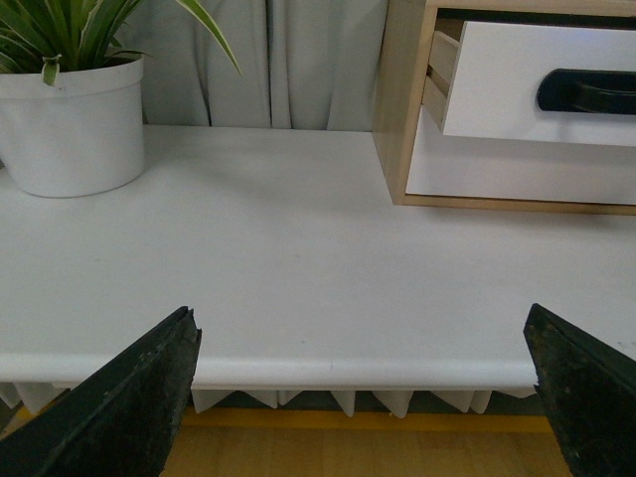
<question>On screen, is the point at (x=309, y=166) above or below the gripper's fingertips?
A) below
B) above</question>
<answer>B</answer>
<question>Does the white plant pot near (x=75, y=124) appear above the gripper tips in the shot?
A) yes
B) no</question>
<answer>A</answer>
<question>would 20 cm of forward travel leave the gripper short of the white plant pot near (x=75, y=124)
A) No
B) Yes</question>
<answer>B</answer>
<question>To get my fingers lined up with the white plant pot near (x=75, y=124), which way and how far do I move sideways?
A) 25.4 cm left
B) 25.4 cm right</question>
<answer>A</answer>
